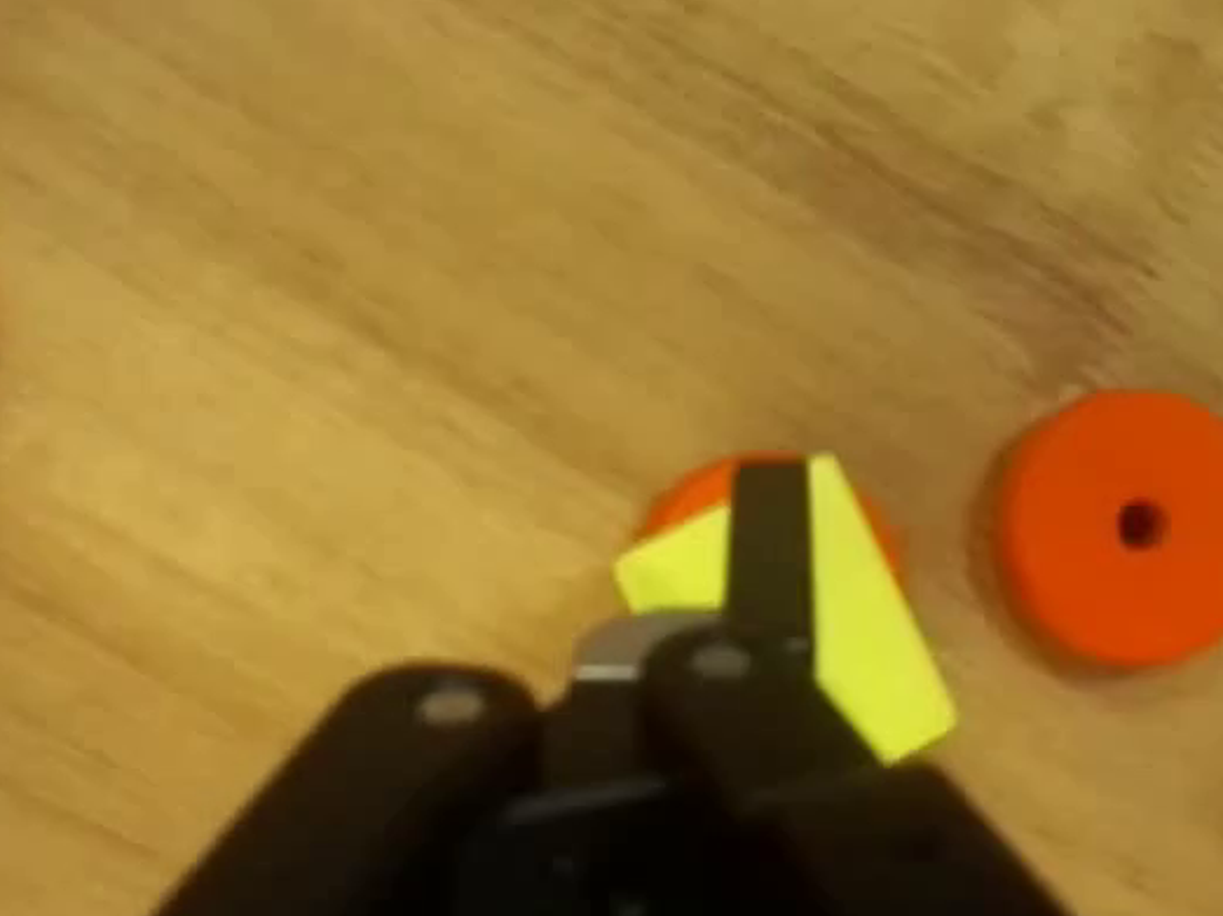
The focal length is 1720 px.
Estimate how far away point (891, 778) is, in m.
0.101
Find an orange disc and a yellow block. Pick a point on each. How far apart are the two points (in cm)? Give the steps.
Orange disc: pixel (1139, 516), depth ≈ 23.5 cm
Yellow block: pixel (889, 675), depth ≈ 19.3 cm
Gap in the image plane ≈ 4.0 cm
Depth gap = 23.5 − 19.3 = 4.2 cm
Total distance = √(gap in the image plane² + depth gap²) = √(4.0² + 4.2²) = 5.8 cm
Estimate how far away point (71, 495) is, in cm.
21.3
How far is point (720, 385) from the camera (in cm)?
23.2
